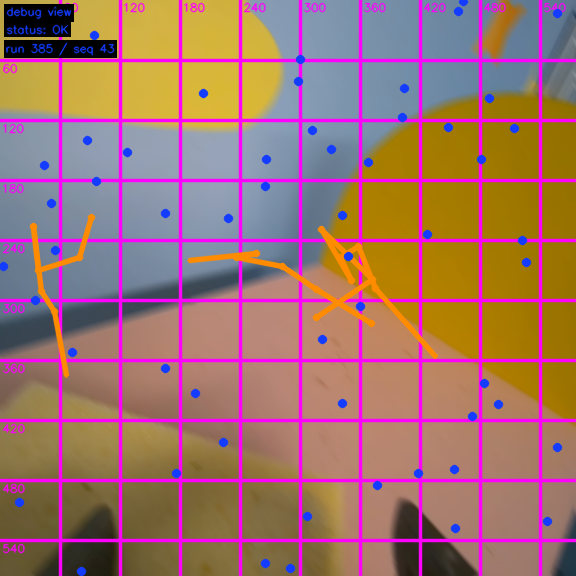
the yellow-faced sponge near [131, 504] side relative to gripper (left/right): Left
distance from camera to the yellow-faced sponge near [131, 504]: 100 millimeters
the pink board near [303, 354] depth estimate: 213 millimeters
